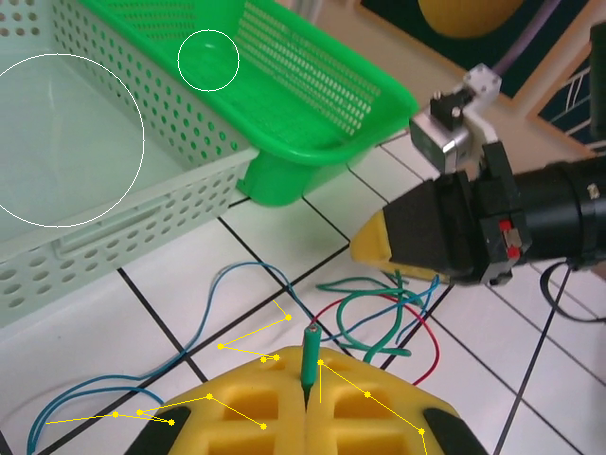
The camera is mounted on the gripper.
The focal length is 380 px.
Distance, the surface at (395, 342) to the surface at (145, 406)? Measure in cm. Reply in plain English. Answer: The distance is about 19.8 centimetres.
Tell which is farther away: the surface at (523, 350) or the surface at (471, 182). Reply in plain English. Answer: The surface at (523, 350) lies farther out.
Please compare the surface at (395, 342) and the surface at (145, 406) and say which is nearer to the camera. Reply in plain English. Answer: the surface at (145, 406)
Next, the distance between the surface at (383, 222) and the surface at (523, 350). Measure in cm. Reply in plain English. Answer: ~24.2 centimetres
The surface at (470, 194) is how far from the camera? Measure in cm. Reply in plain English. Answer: Depth: 21.4 centimetres.
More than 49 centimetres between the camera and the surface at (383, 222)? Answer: No.
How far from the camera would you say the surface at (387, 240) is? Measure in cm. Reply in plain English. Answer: Its depth is about 23.1 centimetres.
